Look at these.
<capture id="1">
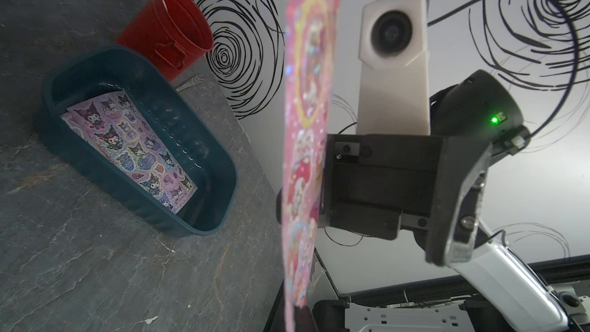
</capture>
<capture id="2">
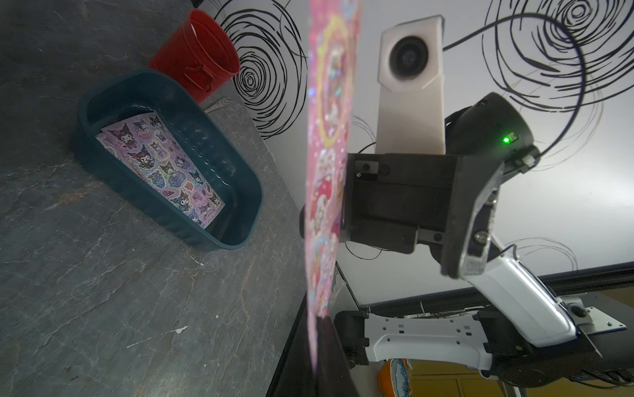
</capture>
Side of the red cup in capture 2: left.
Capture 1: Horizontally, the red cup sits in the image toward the left.
